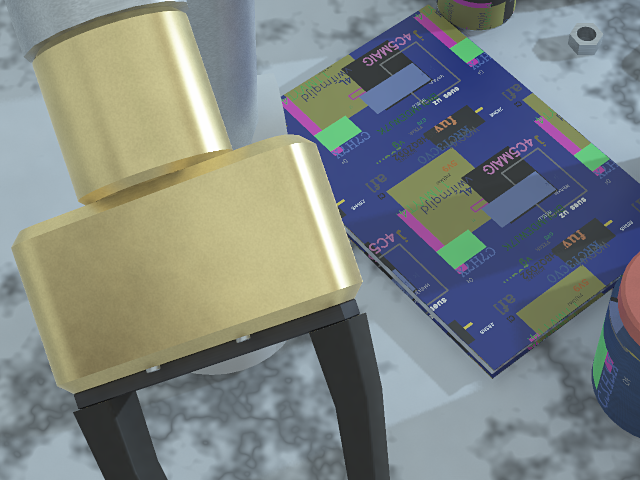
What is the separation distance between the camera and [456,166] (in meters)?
1.010

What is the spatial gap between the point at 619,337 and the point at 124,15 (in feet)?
1.328

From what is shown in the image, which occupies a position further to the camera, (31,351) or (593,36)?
(593,36)

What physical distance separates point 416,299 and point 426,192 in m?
0.074

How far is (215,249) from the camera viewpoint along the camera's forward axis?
542 mm

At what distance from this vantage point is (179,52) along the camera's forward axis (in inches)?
21.82

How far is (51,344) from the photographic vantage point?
1.841 feet

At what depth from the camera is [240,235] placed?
539mm

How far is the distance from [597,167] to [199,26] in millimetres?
374

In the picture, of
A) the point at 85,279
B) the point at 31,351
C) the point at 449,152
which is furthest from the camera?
the point at 449,152

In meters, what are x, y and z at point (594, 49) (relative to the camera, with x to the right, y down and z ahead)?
(0.180, -0.125, 1.071)

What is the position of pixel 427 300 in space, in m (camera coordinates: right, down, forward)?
(0.063, 0.035, 0.953)

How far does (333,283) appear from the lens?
1.767ft

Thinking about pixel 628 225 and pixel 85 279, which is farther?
pixel 628 225

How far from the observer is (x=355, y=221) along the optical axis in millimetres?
986

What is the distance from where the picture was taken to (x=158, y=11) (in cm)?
55.3

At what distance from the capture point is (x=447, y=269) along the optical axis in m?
0.966

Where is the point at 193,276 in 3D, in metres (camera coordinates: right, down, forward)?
(-0.042, 0.012, 0.544)

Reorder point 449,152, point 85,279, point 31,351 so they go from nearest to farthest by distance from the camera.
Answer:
point 85,279 < point 31,351 < point 449,152

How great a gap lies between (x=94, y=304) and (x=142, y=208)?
3.7 centimetres

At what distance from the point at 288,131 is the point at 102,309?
48.4cm

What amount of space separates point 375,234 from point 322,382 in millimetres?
102
